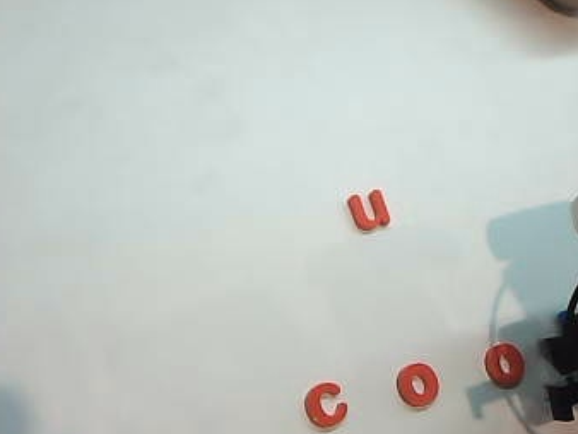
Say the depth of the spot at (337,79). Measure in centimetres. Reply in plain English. Approximately 51.5 centimetres.
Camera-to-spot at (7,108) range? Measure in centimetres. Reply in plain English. That's 45.7 centimetres.
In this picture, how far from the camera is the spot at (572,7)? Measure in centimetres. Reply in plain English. It's about 57.6 centimetres away.
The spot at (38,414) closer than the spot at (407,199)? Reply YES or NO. YES
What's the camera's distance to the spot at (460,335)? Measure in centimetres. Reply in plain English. Roughly 47.1 centimetres.
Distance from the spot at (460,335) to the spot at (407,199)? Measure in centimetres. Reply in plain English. My estimate is 9.3 centimetres.
